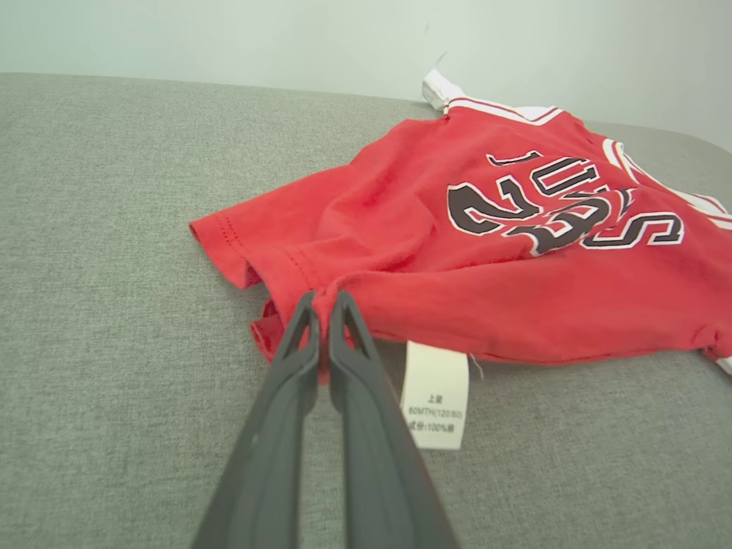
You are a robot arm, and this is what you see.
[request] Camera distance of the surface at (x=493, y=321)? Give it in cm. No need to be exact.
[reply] 16 cm
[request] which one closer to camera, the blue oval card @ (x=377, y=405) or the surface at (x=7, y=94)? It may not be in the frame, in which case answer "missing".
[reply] missing
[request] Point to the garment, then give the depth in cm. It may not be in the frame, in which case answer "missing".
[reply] (x=518, y=252), 19 cm
